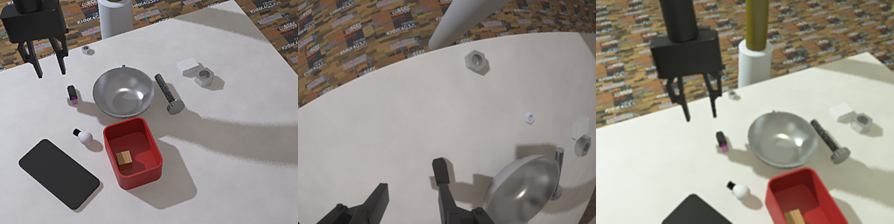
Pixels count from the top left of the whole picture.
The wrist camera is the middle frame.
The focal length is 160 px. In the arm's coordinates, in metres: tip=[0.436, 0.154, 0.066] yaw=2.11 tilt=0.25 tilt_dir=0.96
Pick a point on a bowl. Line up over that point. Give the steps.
Bowl: pixel (521, 190)
Where the gripper would land: (411, 160)
Error right in the picture ≈ 0.173 m
Error up in the picture ≈ -0.075 m
Picture right, in the arm's axes = (cos(yaw), sin(yaw)) = (cos(2.11), sin(2.11)) = (-0.513, 0.858)
Picture up, in the arm's axes = (-sin(yaw), cos(yaw)) = (-0.858, -0.513)
Move = error right * picture right + error up * picture up = 0.173 * (-0.513, 0.858) + (-0.075) * (-0.858, -0.513) = (-0.024, 0.187) m
New position = tip + move = (0.436, 0.154) + (-0.024, 0.187) = (0.412, 0.341) m
Length of the move = sqrt((-0.024)^2 + 0.187^2) = 0.189 m
Lined up to begin with (within 0.02 m)? 0.189 >= 0.02, so no
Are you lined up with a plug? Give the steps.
Plug: pixel (440, 171)
Where the gripper would land: (411, 160)
Error right in the picture ≈ 0.033 m
Error up in the picture ≈ -0.009 m
Picture right, in the arm's axes = (cos(yaw), sin(yaw)) = (cos(2.11), sin(2.11)) = (-0.513, 0.858)
Picture up, in the arm's axes = (-sin(yaw), cos(yaw)) = (-0.858, -0.513)
Move = error right * picture right + error up * picture up = 0.033 * (-0.513, 0.858) + (-0.009) * (-0.858, -0.513) = (-0.009, 0.033) m
New position = tip + move = (0.436, 0.154) + (-0.009, 0.033) = (0.427, 0.187) m
Length of the move = sqrt((-0.009)^2 + 0.033^2) = 0.034 m
Lined up (within 0.02 m)? 0.034 >= 0.02, so no
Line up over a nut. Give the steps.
Nut: pixel (479, 58)
Where the gripper would land: (411, 160)
Error right in the picture ≈ 0.075 m
Error up in the picture ≈ 0.114 m
Picture right, in the arm's axes = (cos(yaw), sin(yaw)) = (cos(2.11), sin(2.11)) = (-0.513, 0.858)
Picture up, in the arm's axes = (-sin(yaw), cos(yaw)) = (-0.858, -0.513)
Move = error right * picture right + error up * picture up = 0.075 * (-0.513, 0.858) + 0.114 * (-0.858, -0.513) = (-0.136, 0.006) m
New position = tip + move = (0.436, 0.154) + (-0.136, 0.006) = (0.300, 0.160) m
Length of the move = sqrt((-0.136)^2 + 0.006^2) = 0.136 m
Lined up to begin with (within 0.02 m)? 0.136 >= 0.02, so no
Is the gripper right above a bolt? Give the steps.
Bolt: pixel (559, 160)
Where the gripper would land: (411, 160)
Error right in the picture ≈ 0.227 m
Error up in the picture ≈ -0.017 m
Picture right, in the arm's axes = (cos(yaw), sin(yaw)) = (cos(2.11), sin(2.11)) = (-0.513, 0.858)
Picture up, in the arm's axes = (-sin(yaw), cos(yaw)) = (-0.858, -0.513)
Move = error right * picture right + error up * picture up = 0.227 * (-0.513, 0.858) + (-0.017) * (-0.858, -0.513) = (-0.102, 0.203) m
New position = tip + move = (0.436, 0.154) + (-0.102, 0.203) = (0.334, 0.357) m
Length of the move = sqrt((-0.102)^2 + 0.203^2) = 0.227 m
Lined up (within 0.02 m)? 0.227 >= 0.02, so no
